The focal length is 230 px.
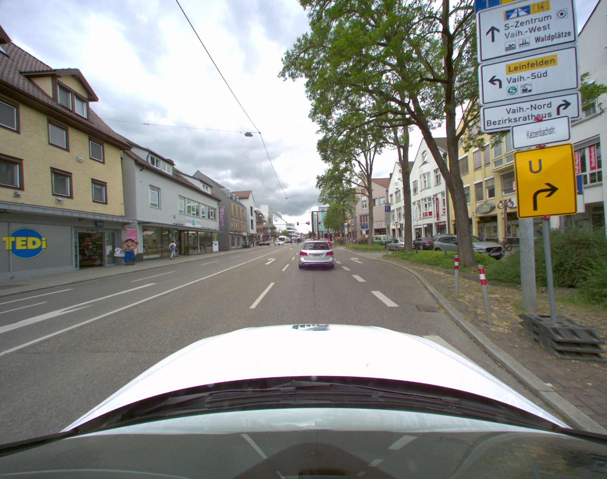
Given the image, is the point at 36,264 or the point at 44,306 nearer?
the point at 44,306

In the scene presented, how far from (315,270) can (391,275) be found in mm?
3751

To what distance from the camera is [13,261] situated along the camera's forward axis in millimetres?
10485

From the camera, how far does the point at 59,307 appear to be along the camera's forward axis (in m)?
5.60

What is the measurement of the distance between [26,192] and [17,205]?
91 centimetres

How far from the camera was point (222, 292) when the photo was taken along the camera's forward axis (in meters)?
6.64

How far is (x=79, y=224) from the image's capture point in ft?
44.5

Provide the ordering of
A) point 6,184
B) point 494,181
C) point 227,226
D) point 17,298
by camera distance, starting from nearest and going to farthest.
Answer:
point 17,298 → point 6,184 → point 494,181 → point 227,226

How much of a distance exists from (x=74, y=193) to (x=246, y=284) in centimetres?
1358

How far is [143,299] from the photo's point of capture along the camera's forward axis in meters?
5.92

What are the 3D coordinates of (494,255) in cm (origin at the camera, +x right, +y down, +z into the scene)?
(1079, 99, 1310)

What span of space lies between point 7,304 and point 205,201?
25850mm

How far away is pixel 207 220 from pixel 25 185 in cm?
1986

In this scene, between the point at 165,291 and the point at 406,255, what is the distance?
42.8ft

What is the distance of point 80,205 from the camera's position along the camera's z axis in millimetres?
13817

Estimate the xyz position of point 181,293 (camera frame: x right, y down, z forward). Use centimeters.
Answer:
(-366, 158, 658)

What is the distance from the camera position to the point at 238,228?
44079mm

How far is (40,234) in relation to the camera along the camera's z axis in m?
11.6

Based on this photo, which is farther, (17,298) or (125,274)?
(125,274)

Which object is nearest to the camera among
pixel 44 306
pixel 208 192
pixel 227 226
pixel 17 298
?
pixel 44 306

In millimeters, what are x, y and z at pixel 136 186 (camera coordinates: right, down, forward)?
(-13817, -4078, 18352)

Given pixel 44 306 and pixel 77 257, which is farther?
pixel 77 257

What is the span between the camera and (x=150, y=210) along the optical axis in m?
19.9
